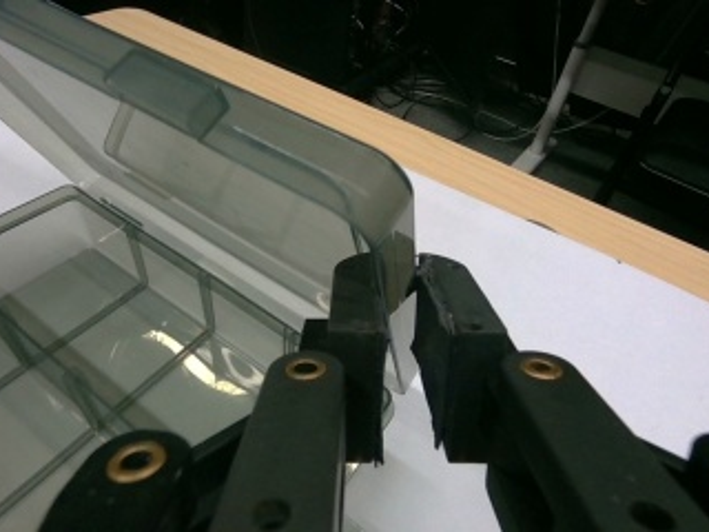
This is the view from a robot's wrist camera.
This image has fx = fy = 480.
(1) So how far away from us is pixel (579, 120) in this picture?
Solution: Approximately 64.3 inches.
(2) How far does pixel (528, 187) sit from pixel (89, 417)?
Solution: Approximately 13.8 inches.
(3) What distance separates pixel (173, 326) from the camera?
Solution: Approximately 9.3 inches.
